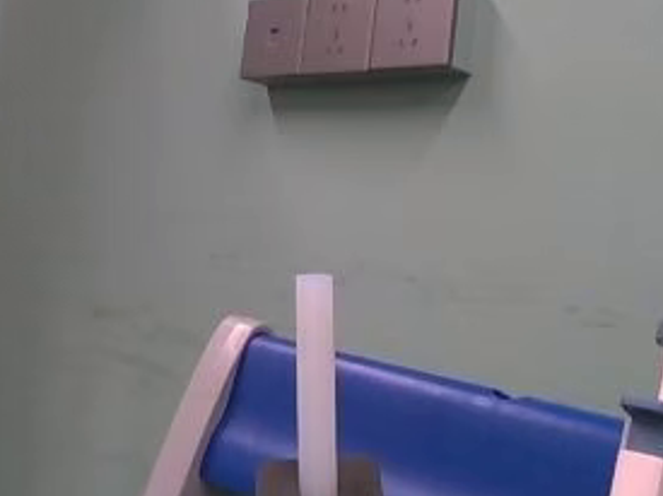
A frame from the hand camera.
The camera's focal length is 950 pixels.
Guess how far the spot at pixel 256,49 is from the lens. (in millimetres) Approx. 971 millimetres
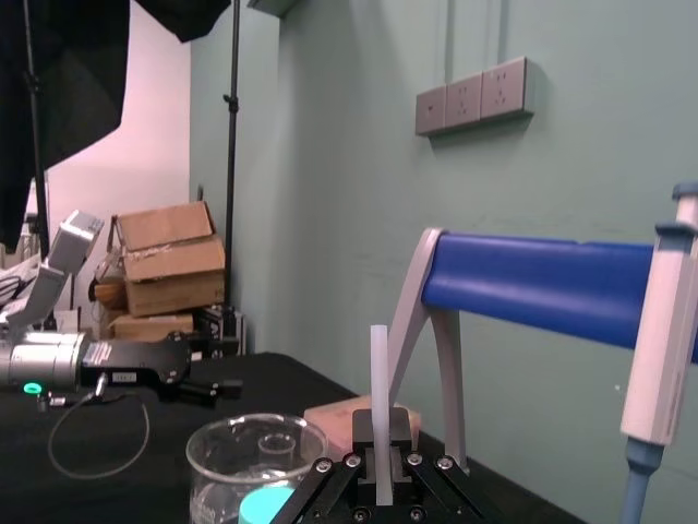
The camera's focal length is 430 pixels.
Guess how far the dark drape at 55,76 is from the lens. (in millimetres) Approx. 1125 millimetres
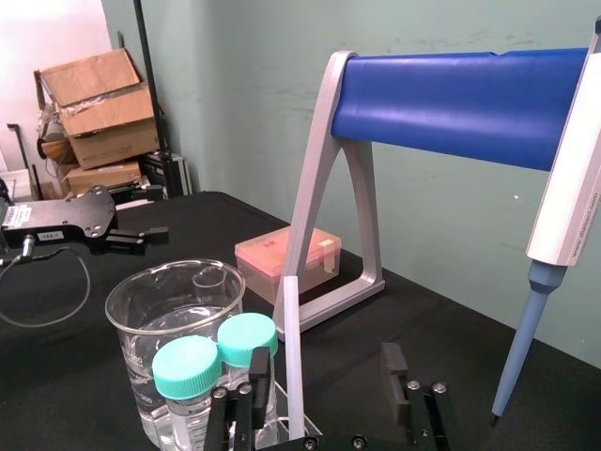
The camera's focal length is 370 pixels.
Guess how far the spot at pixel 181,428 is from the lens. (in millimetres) Approx. 197 millimetres
